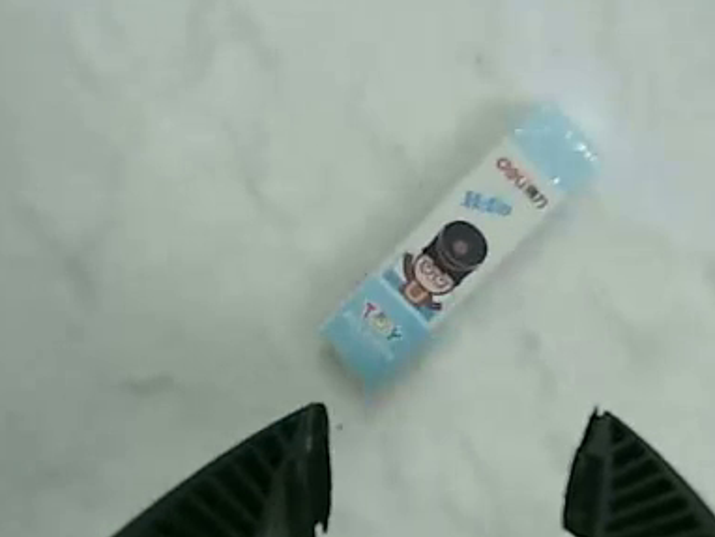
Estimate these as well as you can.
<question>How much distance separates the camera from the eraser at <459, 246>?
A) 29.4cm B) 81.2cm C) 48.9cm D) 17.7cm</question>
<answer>D</answer>
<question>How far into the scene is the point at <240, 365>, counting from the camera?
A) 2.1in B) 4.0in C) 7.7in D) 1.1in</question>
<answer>C</answer>
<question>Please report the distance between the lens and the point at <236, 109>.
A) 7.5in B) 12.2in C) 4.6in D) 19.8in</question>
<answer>A</answer>
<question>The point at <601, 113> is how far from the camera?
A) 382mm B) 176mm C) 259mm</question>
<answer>B</answer>
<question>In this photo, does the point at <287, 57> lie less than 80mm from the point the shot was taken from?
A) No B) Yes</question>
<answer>A</answer>
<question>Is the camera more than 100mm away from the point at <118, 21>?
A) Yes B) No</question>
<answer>A</answer>
